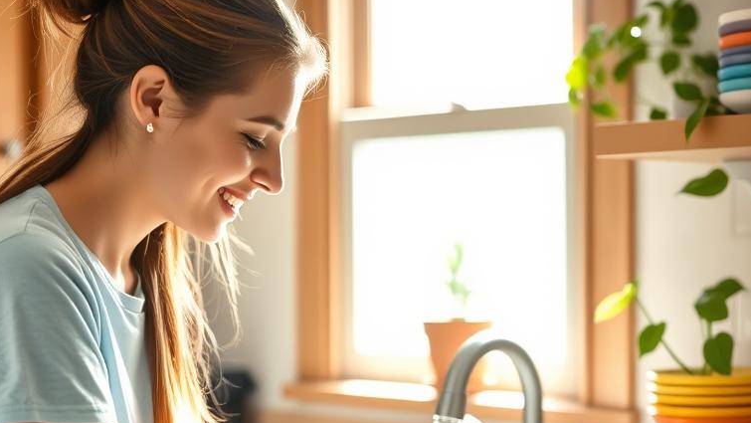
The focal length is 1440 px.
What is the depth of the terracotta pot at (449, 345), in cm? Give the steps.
Opposite edges: (472, 320), (472, 391)
True size ≈ 12.2 cm
Apparent size = 391 − 320 = 71 px
Distance = focal length × true size ÷ apparent size = 1440 × 12.2 ÷ 71 = 247.4 cm
